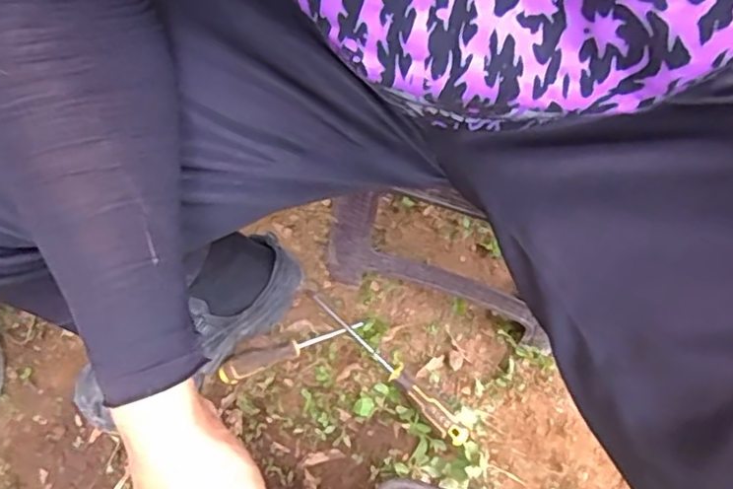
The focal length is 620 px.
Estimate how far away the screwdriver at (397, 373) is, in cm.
74.5
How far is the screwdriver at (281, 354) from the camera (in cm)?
76.4
